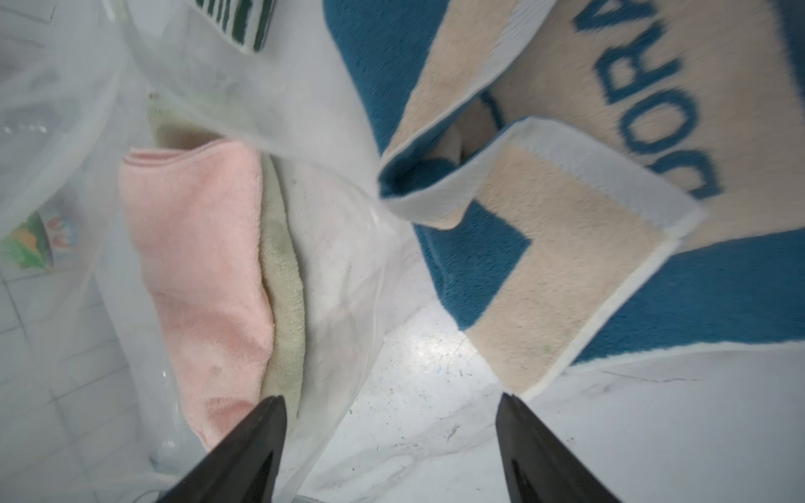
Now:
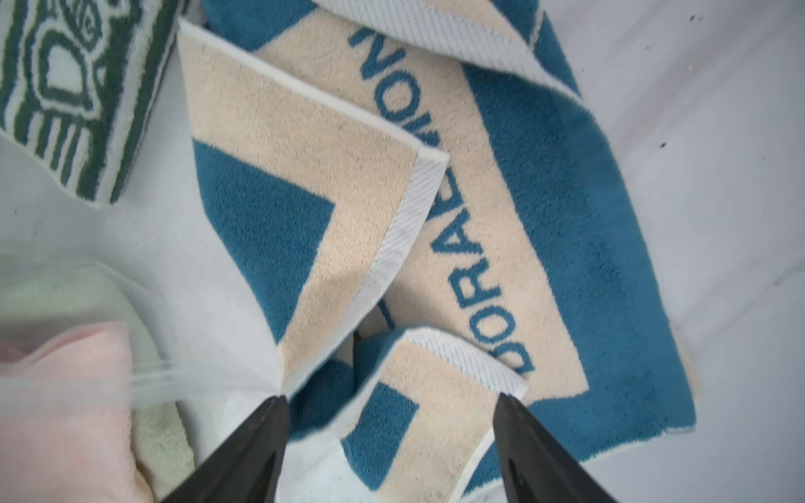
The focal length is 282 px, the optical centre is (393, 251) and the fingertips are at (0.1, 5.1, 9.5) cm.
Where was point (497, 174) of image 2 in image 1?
out of view
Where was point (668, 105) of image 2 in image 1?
out of view
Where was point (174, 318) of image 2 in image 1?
[295, 159]
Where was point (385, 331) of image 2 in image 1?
[493, 135]
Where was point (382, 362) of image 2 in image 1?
[484, 168]
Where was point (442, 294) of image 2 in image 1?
[582, 89]
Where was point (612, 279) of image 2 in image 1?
out of view
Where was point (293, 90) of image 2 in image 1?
out of view
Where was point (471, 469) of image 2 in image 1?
[595, 325]
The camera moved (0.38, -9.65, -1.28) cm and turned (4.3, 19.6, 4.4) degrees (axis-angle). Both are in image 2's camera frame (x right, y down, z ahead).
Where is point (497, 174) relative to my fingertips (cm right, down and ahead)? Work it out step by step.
Same point in image 1: out of view, so can't triangulate
Estimated depth ≈ 16.4 cm
Right of the camera ≈ 6.0 cm
Down from the camera ≈ -4.2 cm
Offset = (right, down, depth) - fingertips = (6.0, -4.2, 16.4) - (0.1, 5.1, 9.5) = (5.9, -9.3, 6.9) cm
If I closed now, would that point be between the fingertips? no
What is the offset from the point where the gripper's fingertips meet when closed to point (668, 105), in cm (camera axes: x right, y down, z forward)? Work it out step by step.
Same point in image 1: out of view, so can't triangulate
Estimated depth ≈ 15.7 cm
Right of the camera ≈ 15.4 cm
Down from the camera ≈ -7.6 cm
Offset = (right, down, depth) - fingertips = (15.4, -7.6, 15.7) - (0.1, 5.1, 9.5) = (15.3, -12.7, 6.2) cm
If I closed now, would that point be between the fingertips? no
